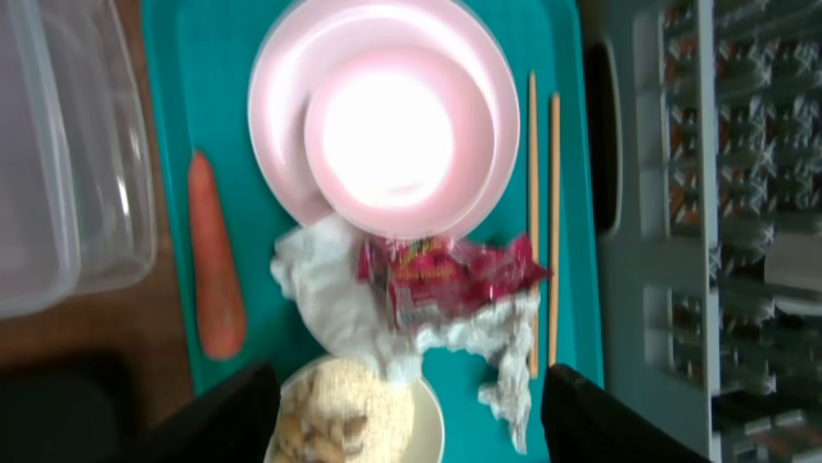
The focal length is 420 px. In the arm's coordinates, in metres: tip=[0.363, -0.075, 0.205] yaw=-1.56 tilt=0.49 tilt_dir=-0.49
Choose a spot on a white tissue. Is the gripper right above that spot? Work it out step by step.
White tissue: at (317, 251)
Going straight down, the gripper lands at: (342, 279)
Offset right in the picture ≈ -0.015 m
Offset up in the picture ≈ 0.016 m
Picture right, in the arm's axes = (cos(yaw), sin(yaw)) = (cos(-1.56), sin(-1.56)) = (0.011, -1.000)
Picture up, in the arm's axes = (-sin(yaw), cos(yaw)) = (1.000, 0.011)
Move = offset right * picture right + offset up * picture up = -0.015 * (0.011, -1.000) + 0.016 * (1.000, 0.011) = (0.016, 0.015) m
Goal = tip + move = (0.363, -0.075) + (0.016, 0.015) = (0.379, -0.060) m
Length of the move = sqrt(0.016^2 + 0.015^2) = 0.022 m
Lined up (within 0.02 m)? 0.022 >= 0.02, so no
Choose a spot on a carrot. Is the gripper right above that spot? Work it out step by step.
Carrot: at (221, 313)
Going straight down, the gripper lands at: (342, 279)
Offset right in the picture ≈ -0.072 m
Offset up in the picture ≈ -0.021 m
Picture right, in the arm's axes = (cos(yaw), sin(yaw)) = (cos(-1.56), sin(-1.56)) = (0.011, -1.000)
Picture up, in the arm's axes = (-sin(yaw), cos(yaw)) = (1.000, 0.011)
Move = offset right * picture right + offset up * picture up = -0.072 * (0.011, -1.000) + (-0.021) * (1.000, 0.011) = (-0.022, 0.072) m
Goal = tip + move = (0.363, -0.075) + (-0.022, 0.072) = (0.341, -0.003) m
Length of the move = sqrt((-0.022)^2 + 0.072^2) = 0.075 m
Lined up (within 0.02 m)? 0.075 >= 0.02, so no
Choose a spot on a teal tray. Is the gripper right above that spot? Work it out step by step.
Teal tray: at (203, 34)
Going straight down, the gripper lands at: (342, 279)
Offset right in the picture ≈ -0.087 m
Offset up in the picture ≈ 0.156 m
Picture right, in the arm's axes = (cos(yaw), sin(yaw)) = (cos(-1.56), sin(-1.56)) = (0.011, -1.000)
Picture up, in the arm's axes = (-sin(yaw), cos(yaw)) = (1.000, 0.011)
Move = offset right * picture right + offset up * picture up = -0.087 * (0.011, -1.000) + 0.156 * (1.000, 0.011) = (0.155, 0.089) m
Goal = tip + move = (0.363, -0.075) + (0.155, 0.089) = (0.518, 0.014) m
Length of the move = sqrt(0.155^2 + 0.089^2) = 0.179 m
Lined up (within 0.02 m)? 0.179 >= 0.02, so no
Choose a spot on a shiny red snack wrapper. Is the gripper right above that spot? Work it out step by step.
Shiny red snack wrapper: at (441, 275)
Going straight down, the gripper lands at: (342, 279)
Offset right in the picture ≈ 0.067 m
Offset up in the picture ≈ -0.001 m
Picture right, in the arm's axes = (cos(yaw), sin(yaw)) = (cos(-1.56), sin(-1.56)) = (0.011, -1.000)
Picture up, in the arm's axes = (-sin(yaw), cos(yaw)) = (1.000, 0.011)
Move = offset right * picture right + offset up * picture up = 0.067 * (0.011, -1.000) + (-0.001) * (1.000, 0.011) = (0.000, -0.067) m
Goal = tip + move = (0.363, -0.075) + (0.000, -0.067) = (0.363, -0.142) m
Length of the move = sqrt(0.000^2 + (-0.067)^2) = 0.067 m
Lined up (within 0.02 m)? 0.067 >= 0.02, so no
